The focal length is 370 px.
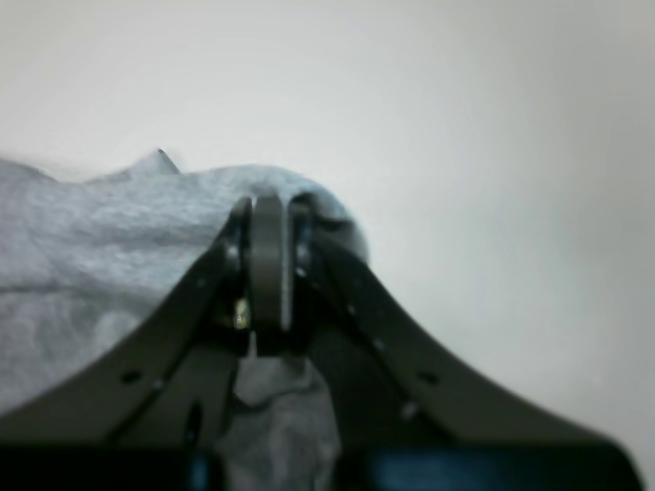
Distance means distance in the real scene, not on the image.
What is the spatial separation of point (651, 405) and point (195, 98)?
0.318 metres

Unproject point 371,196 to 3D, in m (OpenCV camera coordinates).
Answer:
(0.026, -0.029, 0.225)

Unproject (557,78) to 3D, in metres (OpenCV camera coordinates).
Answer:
(0.143, -0.105, 0.244)

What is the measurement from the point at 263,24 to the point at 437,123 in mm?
128

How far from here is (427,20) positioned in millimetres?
247

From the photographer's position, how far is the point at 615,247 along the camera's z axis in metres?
0.230

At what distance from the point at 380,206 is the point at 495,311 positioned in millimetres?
88

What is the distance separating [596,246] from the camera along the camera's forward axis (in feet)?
0.752

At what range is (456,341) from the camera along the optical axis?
0.215m

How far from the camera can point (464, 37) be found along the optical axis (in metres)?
0.246

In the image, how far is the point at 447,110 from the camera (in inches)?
9.34

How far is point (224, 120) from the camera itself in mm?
227

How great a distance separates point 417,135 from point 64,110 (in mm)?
221

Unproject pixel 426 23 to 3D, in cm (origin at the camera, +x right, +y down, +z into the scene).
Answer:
(6.3, -14.4, 24.6)

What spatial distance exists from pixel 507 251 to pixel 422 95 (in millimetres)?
108

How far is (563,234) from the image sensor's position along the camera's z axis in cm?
22.9

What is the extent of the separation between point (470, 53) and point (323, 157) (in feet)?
0.385

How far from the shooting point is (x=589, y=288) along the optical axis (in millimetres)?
225
